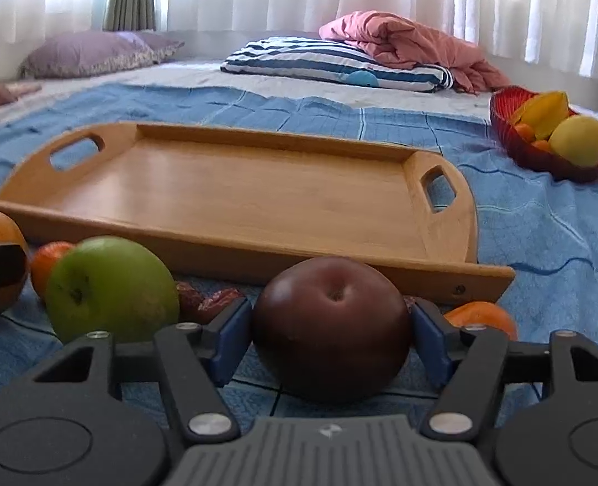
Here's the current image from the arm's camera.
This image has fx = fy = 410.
**Check whether the spot at pixel (x=62, y=215) lies at a greater depth than the spot at pixel (x=589, y=89).
A: Yes
B: No**
B

**What is the direct line distance between the spot at pixel (x=118, y=1) and the spot at pixel (x=213, y=5)?
A: 0.931 meters
B: 0.441 meters**
B

**Which is closer: the spot at pixel (x=213, y=5), the spot at pixel (x=185, y=395)?
A: the spot at pixel (x=213, y=5)
B: the spot at pixel (x=185, y=395)**
B

**Give the depth of the spot at pixel (x=249, y=179) relative to the camera.
A: 0.254 meters
B: 0.357 meters**
B

**What's the depth to the spot at pixel (x=118, y=1)?
A: 2.397 meters
B: 4.018 meters
C: 1.430 meters
D: 0.853 meters**
C

**Distance, the spot at pixel (x=589, y=89) to the spot at pixel (x=249, y=179)?
A: 0.428 meters
B: 0.697 meters
C: 1.133 meters
D: 1.843 meters**
D

